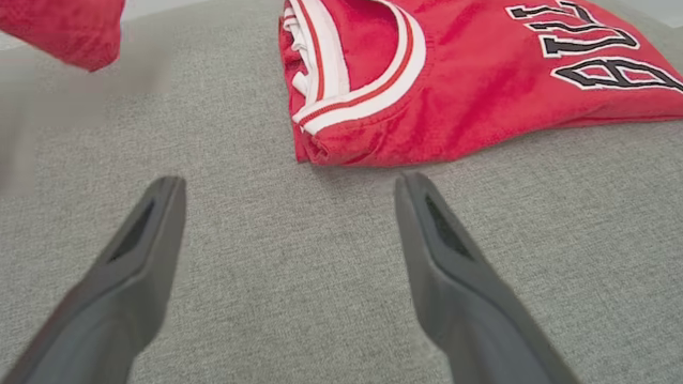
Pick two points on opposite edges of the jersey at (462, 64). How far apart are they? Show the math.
Actual size ≈ 21.8 cm
Endpoints: (283, 65), (668, 63)
Size in pixels = sqrt((668 - 283)^2 + (65 - 63)^2) = 385 px
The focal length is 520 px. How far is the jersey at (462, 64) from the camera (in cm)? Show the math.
Depth = focal length * actual size / size in pixels = 520 * 21.8 / 385 = 29.4 cm
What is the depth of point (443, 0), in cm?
32.0
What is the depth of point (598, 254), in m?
0.214
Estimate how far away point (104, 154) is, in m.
0.294
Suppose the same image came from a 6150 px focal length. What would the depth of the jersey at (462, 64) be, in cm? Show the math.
Depth = focal length * actual size / size in pixels = 6150 * 21.8 / 385 = 348.2 cm
